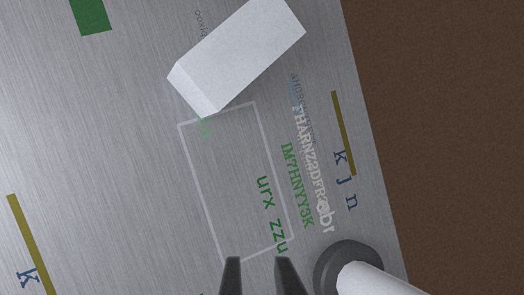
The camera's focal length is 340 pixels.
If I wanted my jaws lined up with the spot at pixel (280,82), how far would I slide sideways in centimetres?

Right: 5.1 cm

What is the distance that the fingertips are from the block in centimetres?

22.3 cm

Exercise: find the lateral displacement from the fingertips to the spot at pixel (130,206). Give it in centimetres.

Left: 10.4 cm

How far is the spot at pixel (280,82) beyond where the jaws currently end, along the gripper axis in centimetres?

29.7 cm

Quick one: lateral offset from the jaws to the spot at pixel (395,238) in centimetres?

Right: 20.9 cm

